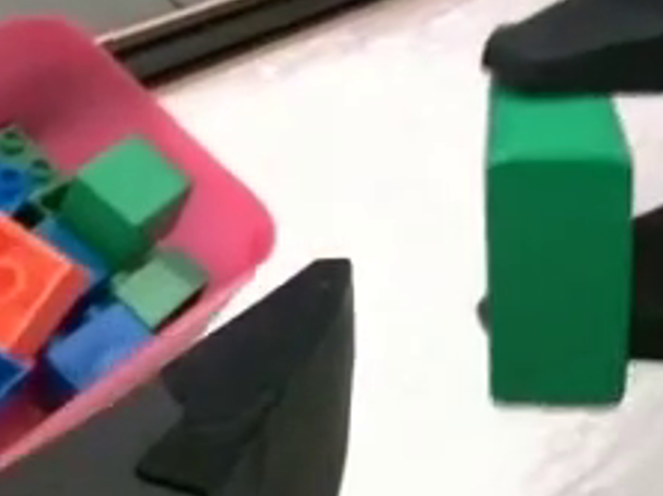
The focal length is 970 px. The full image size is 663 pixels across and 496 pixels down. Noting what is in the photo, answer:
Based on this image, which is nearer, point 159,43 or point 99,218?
point 99,218

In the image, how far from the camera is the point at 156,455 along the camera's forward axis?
6.7cm

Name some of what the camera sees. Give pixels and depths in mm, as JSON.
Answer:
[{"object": "red bin", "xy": [57, 81], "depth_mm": 366}, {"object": "green block", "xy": [560, 245], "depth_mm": 99}]

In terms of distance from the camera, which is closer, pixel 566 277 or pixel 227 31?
pixel 566 277

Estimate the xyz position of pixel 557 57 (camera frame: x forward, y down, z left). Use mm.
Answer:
(111, -23, -27)

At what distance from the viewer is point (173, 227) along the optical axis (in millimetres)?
362

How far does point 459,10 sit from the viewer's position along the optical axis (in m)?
0.579

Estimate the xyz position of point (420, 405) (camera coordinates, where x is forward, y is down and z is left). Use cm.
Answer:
(39.6, 6.3, -3.7)

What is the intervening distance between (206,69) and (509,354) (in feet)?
1.235

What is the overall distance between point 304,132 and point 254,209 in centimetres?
12.7

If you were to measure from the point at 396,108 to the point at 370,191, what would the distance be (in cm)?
6.3

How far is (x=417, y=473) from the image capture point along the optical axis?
379 millimetres

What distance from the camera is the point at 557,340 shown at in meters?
0.103

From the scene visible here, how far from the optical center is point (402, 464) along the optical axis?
0.379 metres

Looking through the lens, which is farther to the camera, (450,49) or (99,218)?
(450,49)

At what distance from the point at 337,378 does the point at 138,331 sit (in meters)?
0.250

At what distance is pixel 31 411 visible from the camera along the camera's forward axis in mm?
317

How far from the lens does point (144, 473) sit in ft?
0.211
